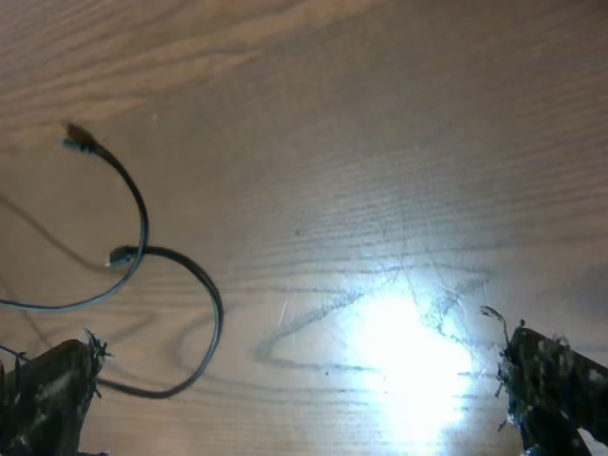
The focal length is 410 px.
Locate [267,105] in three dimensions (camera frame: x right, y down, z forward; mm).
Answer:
(-26, -86, 287)

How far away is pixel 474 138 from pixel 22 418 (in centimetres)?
25.0

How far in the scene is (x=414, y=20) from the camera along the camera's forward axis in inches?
9.61

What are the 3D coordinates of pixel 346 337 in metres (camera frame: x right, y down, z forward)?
(0.031, 0.082, 0.310)

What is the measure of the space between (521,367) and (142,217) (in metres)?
0.322

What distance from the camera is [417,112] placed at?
25.6 centimetres

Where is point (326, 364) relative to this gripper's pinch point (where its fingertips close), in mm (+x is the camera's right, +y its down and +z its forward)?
(21, 71, 226)

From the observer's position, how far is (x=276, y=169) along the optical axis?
11.67 inches

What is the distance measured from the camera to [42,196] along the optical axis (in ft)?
1.264

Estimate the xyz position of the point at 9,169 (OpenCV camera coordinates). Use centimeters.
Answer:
(-29.3, -5.9, 39.2)

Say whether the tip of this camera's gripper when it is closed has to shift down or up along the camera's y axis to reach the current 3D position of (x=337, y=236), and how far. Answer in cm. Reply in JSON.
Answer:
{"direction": "up", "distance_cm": 2.9}

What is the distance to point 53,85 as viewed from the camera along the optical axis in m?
0.349

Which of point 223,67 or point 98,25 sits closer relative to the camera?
point 223,67

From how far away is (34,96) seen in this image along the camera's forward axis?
0.359 m

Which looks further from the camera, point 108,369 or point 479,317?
point 108,369

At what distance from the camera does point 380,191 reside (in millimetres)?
275

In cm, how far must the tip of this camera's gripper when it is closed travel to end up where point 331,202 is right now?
20.2

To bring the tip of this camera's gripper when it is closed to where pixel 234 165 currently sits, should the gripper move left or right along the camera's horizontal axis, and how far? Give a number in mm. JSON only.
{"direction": "left", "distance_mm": 48}

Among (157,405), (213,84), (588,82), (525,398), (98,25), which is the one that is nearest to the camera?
(525,398)

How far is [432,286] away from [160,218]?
22.2cm

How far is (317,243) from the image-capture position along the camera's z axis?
11.78 inches

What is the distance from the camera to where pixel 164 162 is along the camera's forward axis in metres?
0.328

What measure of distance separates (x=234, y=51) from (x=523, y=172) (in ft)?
0.667

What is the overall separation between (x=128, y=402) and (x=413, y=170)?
1.186 feet

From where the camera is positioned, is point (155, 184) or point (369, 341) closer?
point (369, 341)

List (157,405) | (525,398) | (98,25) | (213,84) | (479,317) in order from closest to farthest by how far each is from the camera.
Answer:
(525,398) < (479,317) < (213,84) < (98,25) < (157,405)

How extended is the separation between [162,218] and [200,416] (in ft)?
0.625
